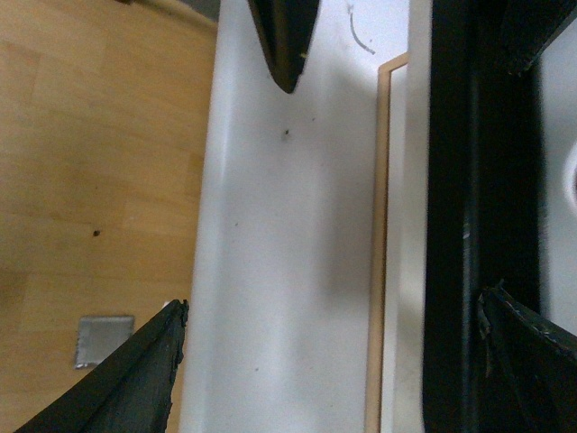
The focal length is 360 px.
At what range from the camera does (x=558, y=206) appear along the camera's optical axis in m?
0.113

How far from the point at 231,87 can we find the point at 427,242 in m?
0.190

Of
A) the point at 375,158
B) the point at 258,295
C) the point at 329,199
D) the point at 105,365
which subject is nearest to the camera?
the point at 105,365

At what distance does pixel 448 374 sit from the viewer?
98mm

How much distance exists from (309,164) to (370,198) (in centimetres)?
7.5

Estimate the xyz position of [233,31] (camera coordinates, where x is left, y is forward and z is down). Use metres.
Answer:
(0.040, 0.255, -0.136)

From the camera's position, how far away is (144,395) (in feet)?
0.254

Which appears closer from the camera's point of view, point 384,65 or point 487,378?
point 487,378

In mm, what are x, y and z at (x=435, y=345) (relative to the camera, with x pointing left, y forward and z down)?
(-42, 102, 36)

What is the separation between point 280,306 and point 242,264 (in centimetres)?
4.4

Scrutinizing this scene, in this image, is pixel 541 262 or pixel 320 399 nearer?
pixel 541 262

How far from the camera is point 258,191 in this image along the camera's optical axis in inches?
10.08

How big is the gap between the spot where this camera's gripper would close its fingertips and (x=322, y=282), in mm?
186

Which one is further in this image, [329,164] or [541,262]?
[329,164]

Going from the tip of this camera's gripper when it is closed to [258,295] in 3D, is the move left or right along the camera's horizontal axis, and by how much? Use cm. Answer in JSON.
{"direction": "left", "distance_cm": 2.9}

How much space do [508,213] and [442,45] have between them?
58mm

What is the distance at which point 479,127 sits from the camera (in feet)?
0.347

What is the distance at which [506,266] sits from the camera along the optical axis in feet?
0.341

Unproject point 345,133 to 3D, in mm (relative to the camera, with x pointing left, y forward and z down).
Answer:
(-50, 317, -77)

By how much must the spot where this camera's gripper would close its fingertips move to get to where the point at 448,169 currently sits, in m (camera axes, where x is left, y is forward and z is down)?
(-0.040, 0.007, -0.038)

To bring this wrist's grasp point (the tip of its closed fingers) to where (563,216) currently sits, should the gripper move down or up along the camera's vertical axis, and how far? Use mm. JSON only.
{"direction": "up", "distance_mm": 24}

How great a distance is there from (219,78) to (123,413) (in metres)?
0.222

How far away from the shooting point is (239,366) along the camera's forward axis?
0.235 metres

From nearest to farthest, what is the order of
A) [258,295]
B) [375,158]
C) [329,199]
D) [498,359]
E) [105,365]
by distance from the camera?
[105,365] → [498,359] → [258,295] → [329,199] → [375,158]

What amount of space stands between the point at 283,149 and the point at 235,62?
7.0cm

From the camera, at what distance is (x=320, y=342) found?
0.912ft

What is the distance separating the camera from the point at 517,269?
0.347 ft
